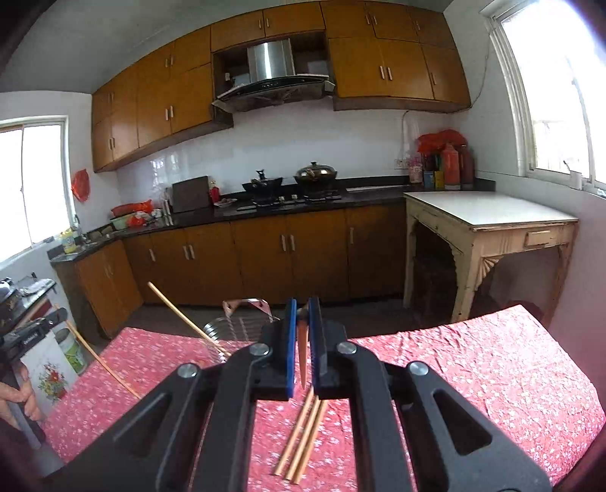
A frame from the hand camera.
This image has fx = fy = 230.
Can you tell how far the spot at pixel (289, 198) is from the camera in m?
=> 1.631 meters
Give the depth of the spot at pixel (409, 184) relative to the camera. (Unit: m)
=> 1.795 meters
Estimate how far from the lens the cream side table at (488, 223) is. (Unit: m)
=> 0.573 meters
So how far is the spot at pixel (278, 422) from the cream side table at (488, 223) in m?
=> 0.788 meters
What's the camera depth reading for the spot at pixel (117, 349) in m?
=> 0.460 meters
